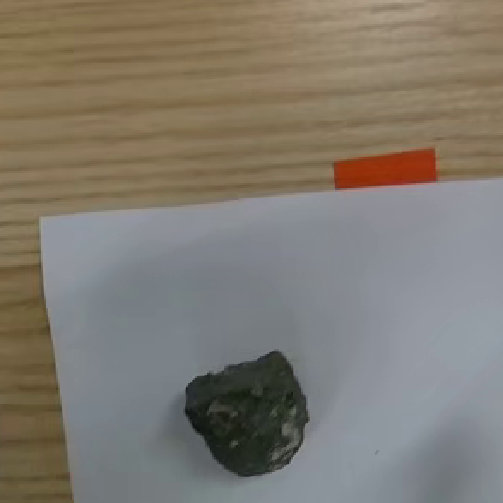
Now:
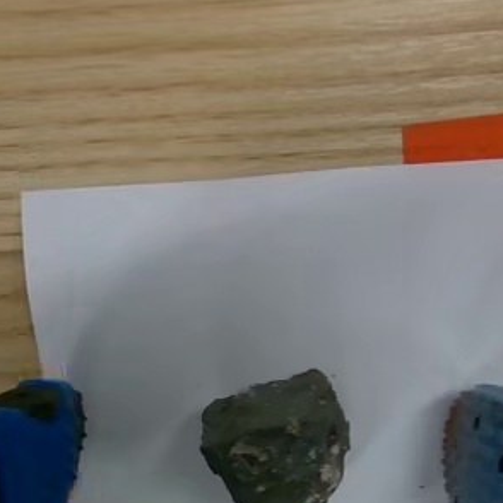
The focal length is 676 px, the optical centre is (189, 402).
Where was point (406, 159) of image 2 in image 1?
[337, 187]
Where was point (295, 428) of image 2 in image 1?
[258, 391]
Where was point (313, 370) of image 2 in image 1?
[275, 352]
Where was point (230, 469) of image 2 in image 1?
[208, 426]
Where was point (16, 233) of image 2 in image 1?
[35, 251]
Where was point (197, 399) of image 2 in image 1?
[181, 380]
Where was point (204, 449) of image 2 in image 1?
[187, 410]
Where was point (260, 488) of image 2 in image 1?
[234, 443]
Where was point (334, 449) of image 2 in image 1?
[292, 411]
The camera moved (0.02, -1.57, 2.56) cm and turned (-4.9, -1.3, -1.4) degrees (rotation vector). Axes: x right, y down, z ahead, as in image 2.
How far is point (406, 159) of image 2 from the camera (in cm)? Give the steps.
Match in image 1: (337, 187)
Lens distortion: small
Without the rotation = (337, 187) rotated by (4.9, 1.3, 1.4) degrees = (364, 124)
Disparity in x = 364 - 406 = -42 px
Pixels from centre = 364 - 189 = 175 px
Depth = (focal length × move right - pixels from centre × move ahead) / disparity = (676 × 0.02 - 175 × 2.56) / (-42) = (13.52 - 448) / (-42) = -434.48 / (-42) = 10.3 cm
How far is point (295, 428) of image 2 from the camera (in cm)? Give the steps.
Match in image 1: (258, 391)
Lens distortion: small
Without the rotation = (258, 391) rotated by (4.9, 1.3, 1.4) degrees = (275, 335)
Disparity in y = 335 - 428 = -93 px
Pixels from centre = 335 - 402 = -67 px
Depth = (focal length × move down - pixels from centre × move ahead) / disparity = (676 × (-1.57) - (-67) × 2.56) / (-93) = (-1061.32 - (-171.52)) / (-93) = -889.8 / (-93) = 9.6 cm
